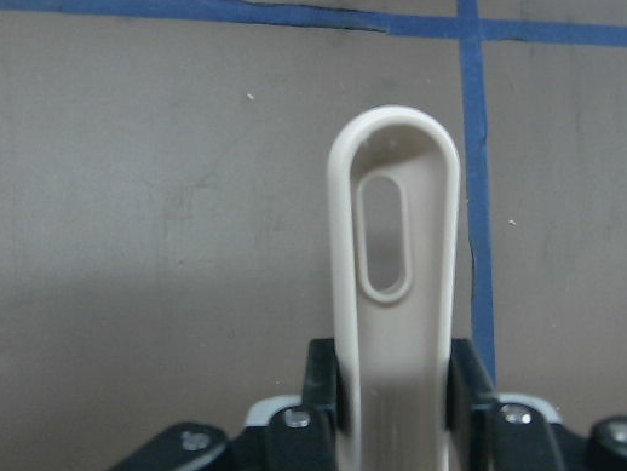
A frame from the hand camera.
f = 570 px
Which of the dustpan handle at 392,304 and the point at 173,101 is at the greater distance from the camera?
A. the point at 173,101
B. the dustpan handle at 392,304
A
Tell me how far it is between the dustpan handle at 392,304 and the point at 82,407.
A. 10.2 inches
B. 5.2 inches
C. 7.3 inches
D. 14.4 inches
B
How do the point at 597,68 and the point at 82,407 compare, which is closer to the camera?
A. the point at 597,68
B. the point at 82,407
B
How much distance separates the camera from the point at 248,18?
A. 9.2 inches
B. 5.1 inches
A
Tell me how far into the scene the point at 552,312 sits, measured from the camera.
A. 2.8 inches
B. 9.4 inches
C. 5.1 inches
B
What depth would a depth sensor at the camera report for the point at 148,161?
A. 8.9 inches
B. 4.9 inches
A
